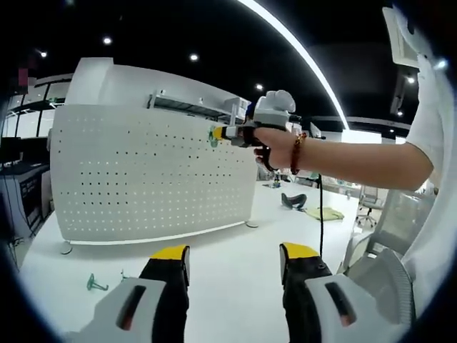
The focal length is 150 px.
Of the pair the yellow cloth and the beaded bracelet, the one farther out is the yellow cloth.
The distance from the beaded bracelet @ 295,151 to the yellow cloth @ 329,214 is 30 in.
